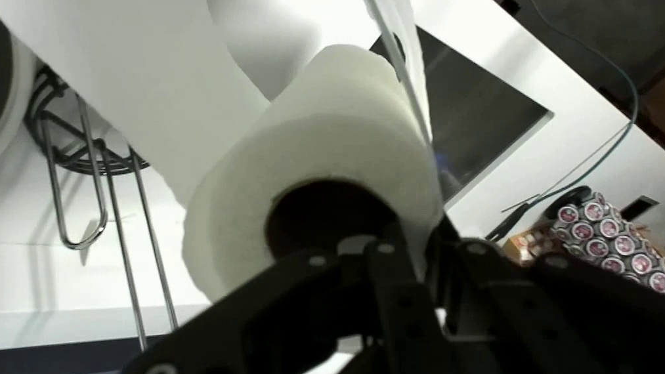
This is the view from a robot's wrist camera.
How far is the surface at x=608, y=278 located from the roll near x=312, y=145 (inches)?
3.2

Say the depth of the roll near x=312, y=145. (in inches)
5.5

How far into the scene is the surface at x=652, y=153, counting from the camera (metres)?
1.360

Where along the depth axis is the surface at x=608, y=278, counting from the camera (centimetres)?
11.7

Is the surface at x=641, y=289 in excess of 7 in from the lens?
No

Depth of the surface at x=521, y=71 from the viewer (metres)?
0.805

